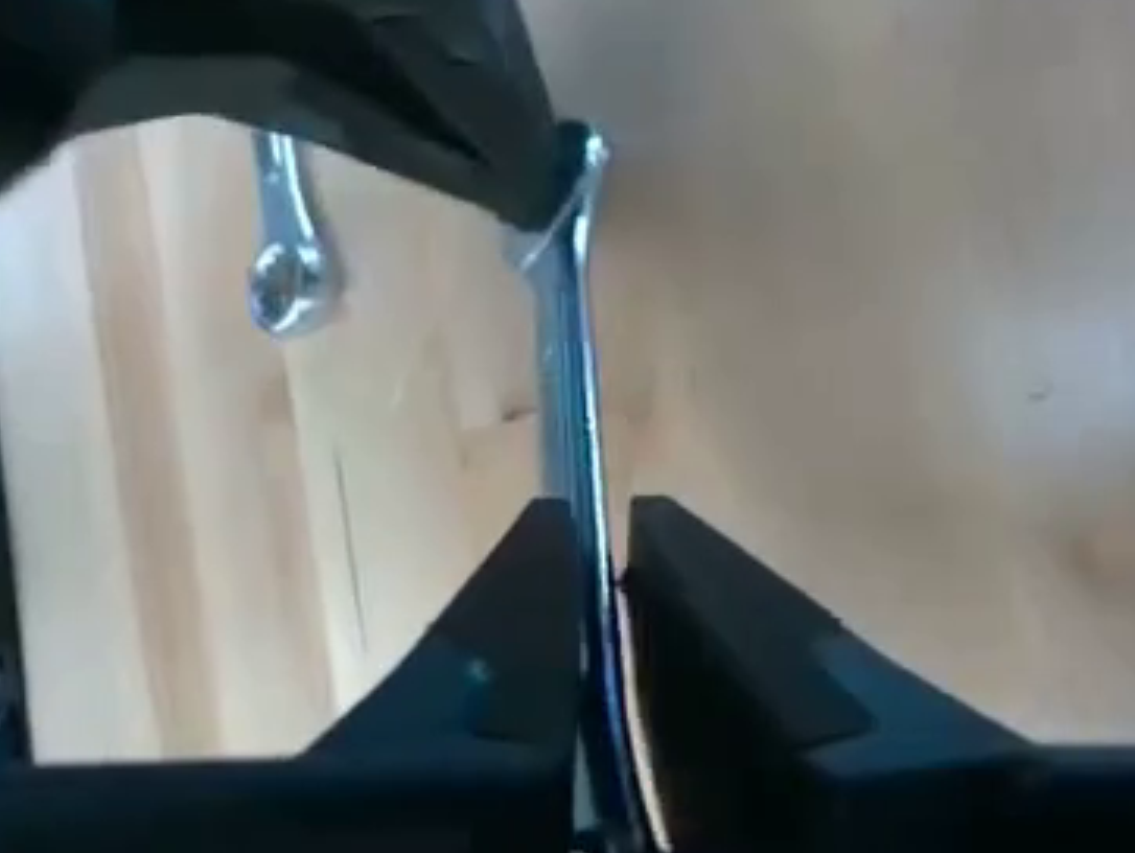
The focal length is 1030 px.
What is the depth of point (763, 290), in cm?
14.5
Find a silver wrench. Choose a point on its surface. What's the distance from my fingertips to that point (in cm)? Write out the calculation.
Where the fingertips would meet: pixel (645, 547), depth: about 10.9 cm
Silver wrench: pixel (296, 271), depth: about 20.9 cm
Ahead = object depth - fingertip depth = 20.9 - 10.9 = 10.0 cm
Right of the fingertips: about -6.2 cm
Down from the fingertips: about -3.9 cm
Distance = sqrt(ahead^2 + right^2 + down^2) = sqrt(10.0^2 + (-6.2)^2 + (-3.9)^2) = 12.4 cm
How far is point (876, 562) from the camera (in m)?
0.14
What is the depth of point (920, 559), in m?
0.13
